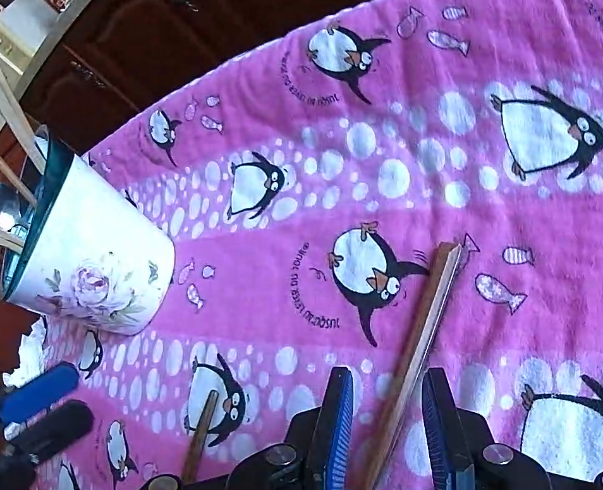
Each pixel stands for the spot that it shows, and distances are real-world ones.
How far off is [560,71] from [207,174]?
25.8cm

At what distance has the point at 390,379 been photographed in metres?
0.153

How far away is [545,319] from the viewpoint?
12.6 cm

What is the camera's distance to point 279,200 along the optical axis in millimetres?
249

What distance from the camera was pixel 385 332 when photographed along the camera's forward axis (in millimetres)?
165

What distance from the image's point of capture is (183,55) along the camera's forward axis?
89.3 centimetres

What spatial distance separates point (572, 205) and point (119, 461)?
1.072ft

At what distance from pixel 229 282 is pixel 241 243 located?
27 millimetres

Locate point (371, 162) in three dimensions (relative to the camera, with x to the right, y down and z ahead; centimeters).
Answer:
(3.8, -4.7, 21.6)

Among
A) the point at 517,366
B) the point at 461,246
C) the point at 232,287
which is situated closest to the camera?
the point at 517,366

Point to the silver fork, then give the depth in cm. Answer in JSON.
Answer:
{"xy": [409, 377], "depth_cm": 14.8}

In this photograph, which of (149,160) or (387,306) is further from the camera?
(149,160)

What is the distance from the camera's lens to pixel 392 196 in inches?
7.77

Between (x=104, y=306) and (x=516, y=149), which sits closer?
(x=516, y=149)

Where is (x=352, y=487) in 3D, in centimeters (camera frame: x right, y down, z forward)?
(1.7, 10.0, 13.9)

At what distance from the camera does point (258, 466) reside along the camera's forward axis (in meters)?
0.075

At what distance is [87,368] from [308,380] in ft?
0.833

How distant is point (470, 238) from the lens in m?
0.163
